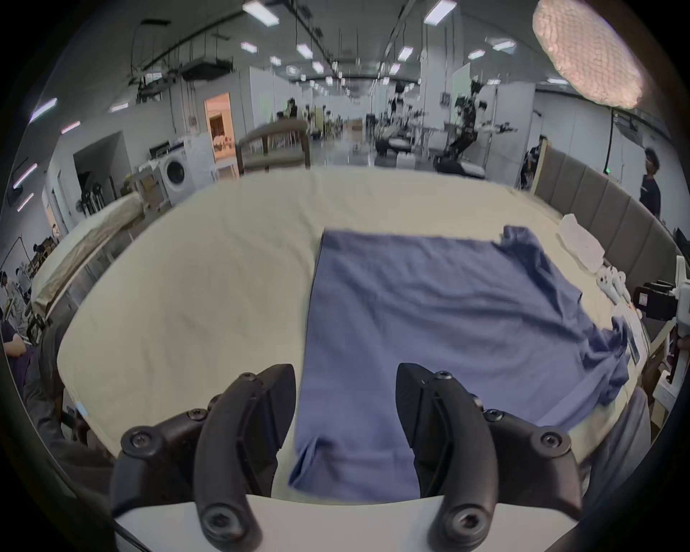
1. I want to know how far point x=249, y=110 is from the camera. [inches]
182.1 inches.
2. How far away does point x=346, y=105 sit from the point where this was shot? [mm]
5136 millimetres.
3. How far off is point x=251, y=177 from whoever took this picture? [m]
0.876 metres.
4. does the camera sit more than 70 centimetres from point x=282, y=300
No.
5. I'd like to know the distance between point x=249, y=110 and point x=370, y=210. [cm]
733.5 centimetres.
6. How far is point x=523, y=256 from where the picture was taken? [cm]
35.7 centimetres.
